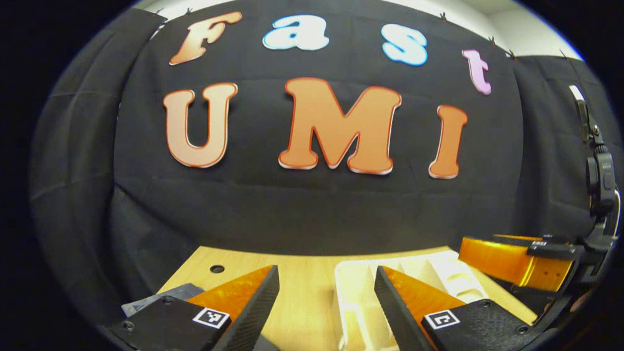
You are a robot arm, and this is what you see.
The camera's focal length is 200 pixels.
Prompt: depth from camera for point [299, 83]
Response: From the viewpoint of this photo, point [299, 83] is 55.7 cm away.

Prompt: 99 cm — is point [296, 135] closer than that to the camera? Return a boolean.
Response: True

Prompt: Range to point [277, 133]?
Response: The distance between the lens and point [277, 133] is 60.4 cm.

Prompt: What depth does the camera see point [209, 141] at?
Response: The depth at point [209, 141] is 60.0 cm.

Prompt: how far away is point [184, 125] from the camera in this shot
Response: Seen from the camera, point [184, 125] lies at a depth of 58.2 cm.

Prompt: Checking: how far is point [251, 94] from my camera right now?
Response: The depth at point [251, 94] is 56.5 cm.

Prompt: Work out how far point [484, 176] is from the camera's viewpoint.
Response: The estimated depth of point [484, 176] from the camera is 65.0 cm.

